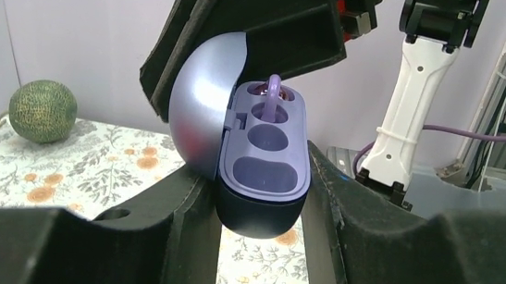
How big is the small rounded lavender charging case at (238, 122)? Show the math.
Real span ≈ 5.9 cm
Edge pixels: (195, 51), (297, 218)
Apparent span = √((297 - 195)² + (218 - 51)²) = 196 px
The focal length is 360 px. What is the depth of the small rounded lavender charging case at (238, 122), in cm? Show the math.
Distance = focal length · real span / apparent span = 360 · 5.9 / 196 = 10.8 cm
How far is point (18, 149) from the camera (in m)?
0.692
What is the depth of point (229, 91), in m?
0.105
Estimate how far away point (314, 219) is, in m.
0.096
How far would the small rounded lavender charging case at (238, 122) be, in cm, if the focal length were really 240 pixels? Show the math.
Distance = focal length · real span / apparent span = 240 · 5.9 / 196 = 7.2 cm
